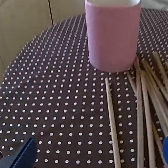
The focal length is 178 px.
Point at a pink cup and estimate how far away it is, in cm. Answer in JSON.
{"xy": [112, 31], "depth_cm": 24.3}
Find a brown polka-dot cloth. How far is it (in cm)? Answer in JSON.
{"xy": [54, 99], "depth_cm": 24.4}
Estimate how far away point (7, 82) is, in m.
0.272
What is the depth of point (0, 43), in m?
0.813
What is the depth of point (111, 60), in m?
0.272
